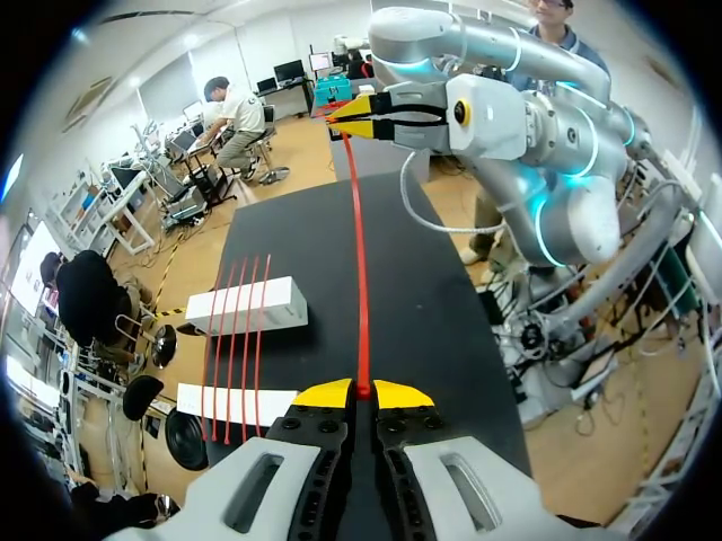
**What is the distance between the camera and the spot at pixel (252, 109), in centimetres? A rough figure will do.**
Maybe 157 centimetres.

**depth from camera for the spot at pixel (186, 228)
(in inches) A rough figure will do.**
It's about 84 inches away.

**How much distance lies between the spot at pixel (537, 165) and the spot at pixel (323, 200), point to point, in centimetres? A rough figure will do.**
Roughly 68 centimetres.

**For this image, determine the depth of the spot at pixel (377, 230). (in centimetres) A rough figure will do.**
That's 66 centimetres.

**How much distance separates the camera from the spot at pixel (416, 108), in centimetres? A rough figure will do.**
Roughly 20 centimetres from the viewpoint.

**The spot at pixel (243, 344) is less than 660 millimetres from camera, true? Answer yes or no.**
yes

